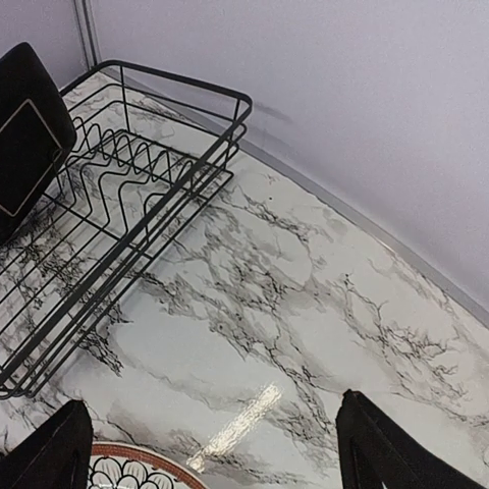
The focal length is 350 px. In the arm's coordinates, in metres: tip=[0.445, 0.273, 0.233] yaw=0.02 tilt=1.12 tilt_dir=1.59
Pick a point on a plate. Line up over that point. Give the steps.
Plate: pixel (119, 466)
Where the gripper would land: (208, 454)
Offset right in the image ≈ -0.074 m
Offset up in the image ≈ -0.015 m
Image right, in the arm's axes = (cos(yaw), sin(yaw)) = (cos(0.02), sin(0.02)) = (1.000, 0.020)
Image up, in the arm's axes = (-sin(yaw), cos(yaw)) = (-0.020, 1.000)
Move = offset right × image right + offset up × image up = -0.074 × (1.000, 0.020) + (-0.015) × (-0.020, 1.000) = (-0.074, -0.016) m
Goal = tip + move = (0.445, 0.273) + (-0.074, -0.016) = (0.371, 0.257) m
Distance to move = √((-0.074)² + (-0.016)²) = 0.076 m
Lined up to begin with (within 0.02 m)? 0.076 ≥ 0.02, so no
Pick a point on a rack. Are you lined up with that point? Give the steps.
Rack: pixel (2, 315)
Where the gripper would land: (208, 454)
Offset right in the image ≈ -0.233 m
Offset up in the image ≈ 0.129 m
Image right, in the arm's axes = (cos(yaw), sin(yaw)) = (cos(0.02), sin(0.02)) = (1.000, 0.020)
Image up, in the arm's axes = (-sin(yaw), cos(yaw)) = (-0.020, 1.000)
Move = offset right × image right + offset up × image up = -0.233 × (1.000, 0.020) + 0.129 × (-0.020, 1.000) = (-0.236, 0.124) m
Goal = tip + move = (0.445, 0.273) + (-0.236, 0.124) = (0.209, 0.397) m
Distance to move = √((-0.236)² + 0.124²) = 0.267 m
Lined up (within 0.02 m)? 0.267 ≥ 0.02, so no
